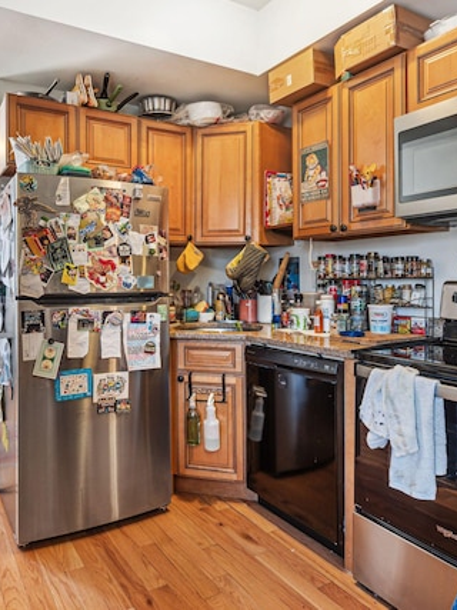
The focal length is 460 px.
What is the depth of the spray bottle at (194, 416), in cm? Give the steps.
Endpoints: (193, 392), (193, 447)
Actual size ≈ 30.1 cm
Apparent size = 447 − 392 = 55 px
Distance = focal length × actual size / apparent size = 460 × 30.1 / 55 = 251.7 cm
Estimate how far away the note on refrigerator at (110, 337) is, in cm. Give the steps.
Endpoints: (112, 311), (110, 358)
Actual size ≈ 22.9 cm
Apparent size = √((112 − 110)² + (358 − 311)²) = 47 px
Distance = focal length × actual size / apparent size = 460 × 22.9 / 47 = 224.1 cm
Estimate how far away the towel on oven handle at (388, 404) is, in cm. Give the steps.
Endpoints: (400, 365), (400, 456)
Actual size ≈ 31.9 cm
Apparent size = 456 − 365 = 91 px
Distance = focal length × actual size / apparent size = 460 × 31.9 / 91 = 161.3 cm
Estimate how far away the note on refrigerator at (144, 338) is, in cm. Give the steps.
Endpoints: (142, 312), (142, 370)
Actual size ≈ 29.1 cm
Apparent size = 370 − 312 = 58 px
Distance = focal length × actual size / apparent size = 460 × 29.1 / 58 = 230.8 cm
